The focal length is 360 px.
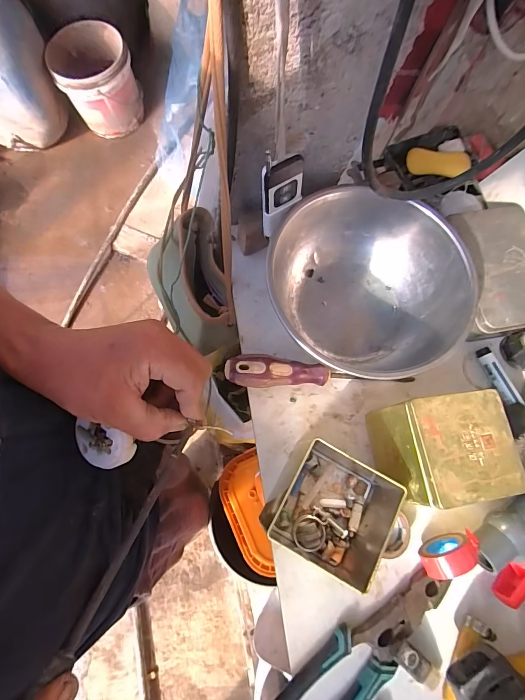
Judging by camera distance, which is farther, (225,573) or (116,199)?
(116,199)

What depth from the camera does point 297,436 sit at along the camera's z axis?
36.6 centimetres

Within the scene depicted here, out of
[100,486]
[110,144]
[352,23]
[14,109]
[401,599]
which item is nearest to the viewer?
[352,23]

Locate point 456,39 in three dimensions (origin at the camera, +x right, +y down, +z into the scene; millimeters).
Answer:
(182, -291, 338)

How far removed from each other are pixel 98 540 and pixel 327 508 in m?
0.200

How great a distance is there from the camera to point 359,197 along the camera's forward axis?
1.234 feet

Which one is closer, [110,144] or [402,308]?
[402,308]

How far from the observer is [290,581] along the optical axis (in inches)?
12.97

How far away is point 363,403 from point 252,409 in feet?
0.388

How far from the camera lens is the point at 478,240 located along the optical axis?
407mm

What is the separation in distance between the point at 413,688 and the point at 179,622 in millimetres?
1097

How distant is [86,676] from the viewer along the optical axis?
111.6 centimetres

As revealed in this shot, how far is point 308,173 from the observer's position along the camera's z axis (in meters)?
0.379

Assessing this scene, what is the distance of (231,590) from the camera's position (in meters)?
1.177

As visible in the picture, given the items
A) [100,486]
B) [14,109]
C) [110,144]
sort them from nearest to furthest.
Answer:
[100,486] < [14,109] < [110,144]

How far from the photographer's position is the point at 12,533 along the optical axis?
22.7 cm

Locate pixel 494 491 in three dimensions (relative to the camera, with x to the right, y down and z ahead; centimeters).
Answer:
(18.1, 11.0, 28.1)

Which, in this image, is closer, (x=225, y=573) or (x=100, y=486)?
(x=100, y=486)

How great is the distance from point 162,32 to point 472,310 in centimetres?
201.6

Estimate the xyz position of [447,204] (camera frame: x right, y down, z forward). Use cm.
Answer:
(23.8, -18.7, 46.2)

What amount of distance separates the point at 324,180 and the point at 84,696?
5.149 ft

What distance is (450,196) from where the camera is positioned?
18.05 inches

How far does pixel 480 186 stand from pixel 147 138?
5.265ft
